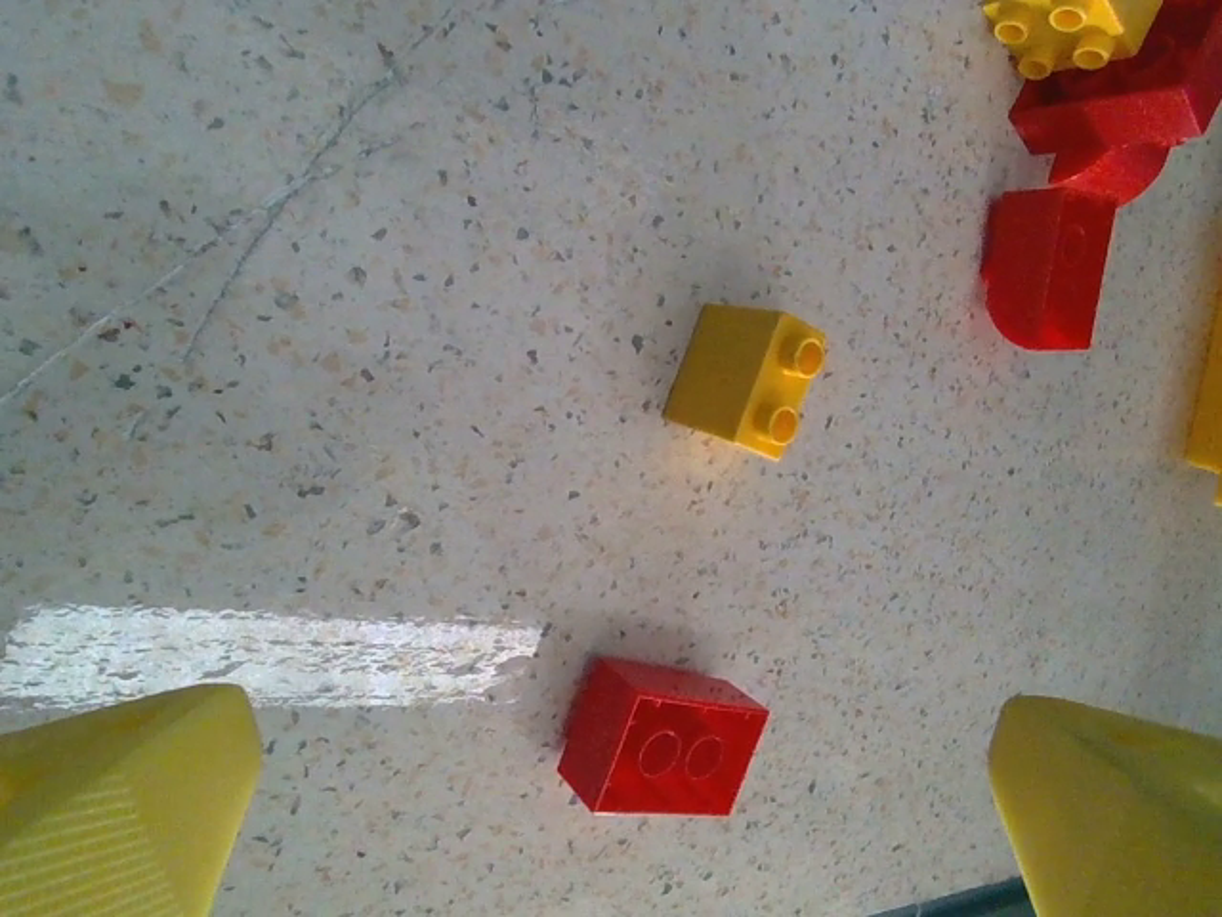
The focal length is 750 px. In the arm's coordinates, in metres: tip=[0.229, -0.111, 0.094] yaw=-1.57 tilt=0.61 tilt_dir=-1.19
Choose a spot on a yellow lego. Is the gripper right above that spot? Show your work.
Yellow lego: pixel (753, 362)
Spot straight below the gripper: (412, 531)
Gap right in the image: about 0.072 m
Gap up in the image: about 0.035 m
Image right, in the arm's axes = (cos(yaw), sin(yaw)) = (cos(-1.57), sin(-1.57)) = (0.001, -1.000)
Image up, in the arm's axes = (-sin(yaw), cos(yaw)) = (1.000, 0.001)
Move = gap right * image right + gap up * image up = 0.072 * (0.001, -1.000) + 0.035 * (1.000, 0.001) = (0.035, -0.072) m
Target = tip + move = (0.229, -0.111) + (0.035, -0.072) = (0.264, -0.183) m
Length of the move = sqrt(0.035^2 + (-0.072)^2) = 0.080 m
Lined up (within 0.02 m)? 0.080 >= 0.02, so no
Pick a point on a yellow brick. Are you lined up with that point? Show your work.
Yellow brick: pixel (1203, 449)
Spot straight below the gripper: (412, 531)
Gap right in the image: about 0.361 m
Gap up in the image: about -0.027 m (as if seen from straight overhead; perspective puts the point's pixel above the landing spot)
Image right, in the arm's axes = (cos(yaw), sin(yaw)) = (cos(-1.57), sin(-1.57)) = (0.001, -1.000)
Image up, in the arm's axes = (-sin(yaw), cos(yaw)) = (1.000, 0.001)
Move = gap right * image right + gap up * image up = 0.361 * (0.001, -1.000) + (-0.027) * (1.000, 0.001) = (-0.027, -0.361) m
Target = tip + move = (0.229, -0.111) + (-0.027, -0.361) = (0.202, -0.472) m
Length of the move = sqrt((-0.027)^2 + (-0.361)^2) = 0.362 m
Lined up (within 0.02 m)? 0.362 >= 0.02, so no
